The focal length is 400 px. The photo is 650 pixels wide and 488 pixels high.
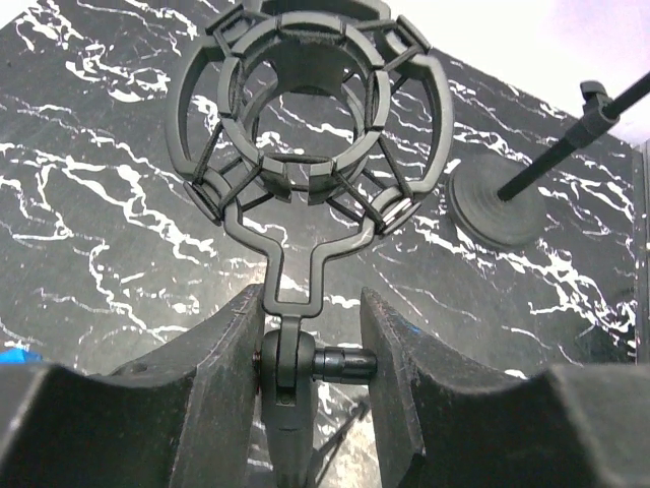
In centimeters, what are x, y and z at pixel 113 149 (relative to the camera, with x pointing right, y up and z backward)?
(-18.4, 8.7, -35.5)

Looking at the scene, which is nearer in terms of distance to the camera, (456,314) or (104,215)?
(104,215)

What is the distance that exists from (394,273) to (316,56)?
0.262 m

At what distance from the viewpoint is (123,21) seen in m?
0.418

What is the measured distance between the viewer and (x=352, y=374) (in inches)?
2.76

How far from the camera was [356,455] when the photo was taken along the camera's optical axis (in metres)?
0.065

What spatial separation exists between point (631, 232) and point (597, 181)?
72mm

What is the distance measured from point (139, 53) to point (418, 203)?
0.394 m

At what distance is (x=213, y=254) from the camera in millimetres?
337

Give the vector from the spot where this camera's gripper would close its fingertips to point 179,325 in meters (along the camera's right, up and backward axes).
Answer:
(-0.105, -0.043, -0.158)

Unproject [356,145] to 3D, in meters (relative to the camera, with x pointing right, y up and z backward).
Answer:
(0.012, 0.031, -0.120)

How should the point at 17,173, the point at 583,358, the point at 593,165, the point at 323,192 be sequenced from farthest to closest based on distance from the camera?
the point at 593,165 > the point at 583,358 > the point at 17,173 > the point at 323,192

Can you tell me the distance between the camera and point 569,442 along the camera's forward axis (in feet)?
0.102

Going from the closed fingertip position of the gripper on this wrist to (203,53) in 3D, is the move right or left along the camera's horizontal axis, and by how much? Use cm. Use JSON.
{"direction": "left", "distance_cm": 3.8}

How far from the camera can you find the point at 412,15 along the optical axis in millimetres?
520

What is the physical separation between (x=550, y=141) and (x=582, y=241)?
139 mm

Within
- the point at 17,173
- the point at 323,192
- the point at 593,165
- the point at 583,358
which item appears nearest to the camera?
the point at 323,192

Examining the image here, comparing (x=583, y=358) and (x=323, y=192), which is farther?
(x=583, y=358)

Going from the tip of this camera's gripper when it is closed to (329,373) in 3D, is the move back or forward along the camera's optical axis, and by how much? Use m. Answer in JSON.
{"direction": "back", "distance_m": 0.043}

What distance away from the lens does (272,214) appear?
366 millimetres

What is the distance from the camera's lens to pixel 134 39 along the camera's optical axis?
0.413 meters

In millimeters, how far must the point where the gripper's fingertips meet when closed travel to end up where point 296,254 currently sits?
206

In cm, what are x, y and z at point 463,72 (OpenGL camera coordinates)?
(19.1, 22.7, -51.5)

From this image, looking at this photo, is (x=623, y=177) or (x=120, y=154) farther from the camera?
(x=623, y=177)

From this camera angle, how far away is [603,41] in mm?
468

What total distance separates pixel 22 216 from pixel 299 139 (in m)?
0.251

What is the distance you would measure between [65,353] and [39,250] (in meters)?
0.085
